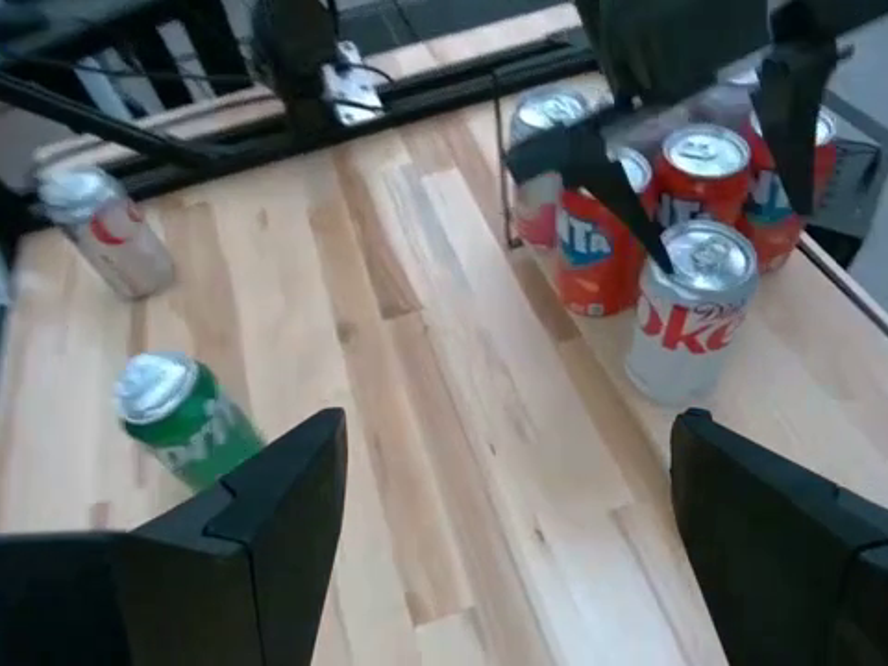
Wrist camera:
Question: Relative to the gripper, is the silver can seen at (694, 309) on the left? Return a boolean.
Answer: False

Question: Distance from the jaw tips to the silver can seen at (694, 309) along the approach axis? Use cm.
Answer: 23.5 cm along the approach axis.

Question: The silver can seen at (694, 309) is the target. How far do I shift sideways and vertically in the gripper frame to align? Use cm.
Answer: The gripper should go 12.5 cm right and 5.2 cm down.

